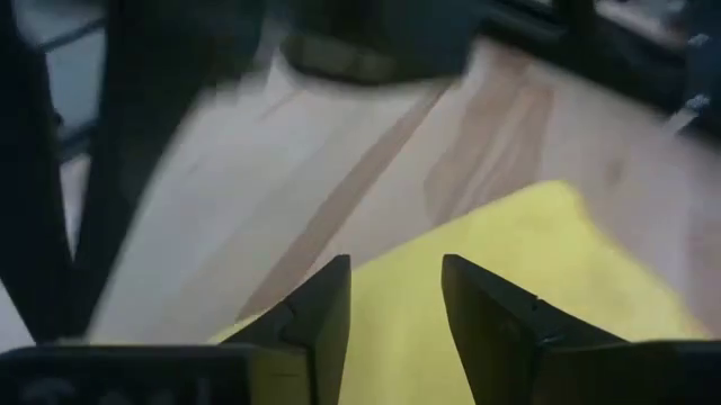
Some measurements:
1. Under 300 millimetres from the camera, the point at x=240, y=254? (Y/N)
Y
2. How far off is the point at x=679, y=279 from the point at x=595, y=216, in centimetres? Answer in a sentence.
The segment joining the point at x=595, y=216 and the point at x=679, y=279 has a length of 5 centimetres.
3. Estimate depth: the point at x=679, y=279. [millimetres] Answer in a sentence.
The range from the camera to the point at x=679, y=279 is 204 millimetres.
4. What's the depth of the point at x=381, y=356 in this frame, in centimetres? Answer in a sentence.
Measured from the camera, the point at x=381, y=356 is 16 centimetres away.
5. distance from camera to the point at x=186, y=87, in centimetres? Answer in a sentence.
The range from the camera to the point at x=186, y=87 is 7 centimetres.
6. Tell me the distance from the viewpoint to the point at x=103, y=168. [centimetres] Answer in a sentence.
Along the camera's viewing axis, the point at x=103, y=168 is 7 centimetres out.
